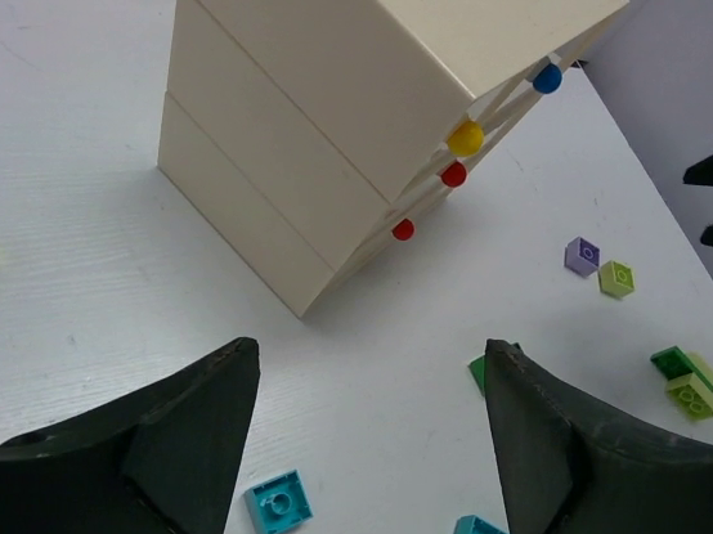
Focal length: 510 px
Moving the teal-blue lego @ <277, 501> toward the yellow-green lego @ <615, 276>: is that a move to the left or to the right in this view?
Answer:
right
Where the teal-blue lego @ <277, 501> is the reference, is the yellow knob right or left of it in the photo?
Answer:
right
Is the yellow-green lego @ <615, 276> narrow enough to grasp if the fingers open to 30 mm? True or false?
Answer:
false
Does the teal-blue lego @ <277, 501> have a width larger than 20 mm? True or false?
Answer:
true
